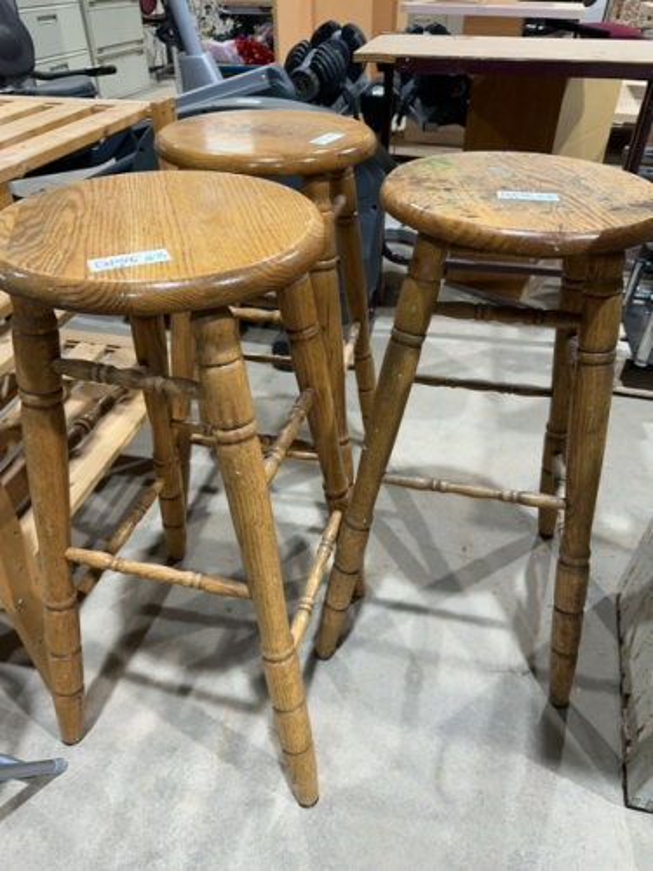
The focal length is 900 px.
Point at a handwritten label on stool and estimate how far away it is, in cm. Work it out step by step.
Location: (127, 260)
Endpoints: (89, 267), (169, 255)
Apparent span = √((169 − 89)² + (267 − 255)²) = 81 px
Real span ≈ 8.1 cm
Distance from the camera = focal length × real span / apparent span = 900 × 8.1 / 81 = 90.0 cm
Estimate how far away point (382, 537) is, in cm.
165.0
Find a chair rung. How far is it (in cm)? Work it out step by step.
Location: (159, 573)
Endpoints: (65, 554), (249, 593)
Apparent span = √((249 − 65)² + (593 − 554)²) = 188 px
Real span ≈ 23.8 cm
Distance from the camera = focal length × real span / apparent span = 900 × 23.8 / 188 = 113.9 cm
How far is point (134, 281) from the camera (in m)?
0.872
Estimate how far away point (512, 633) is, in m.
1.456
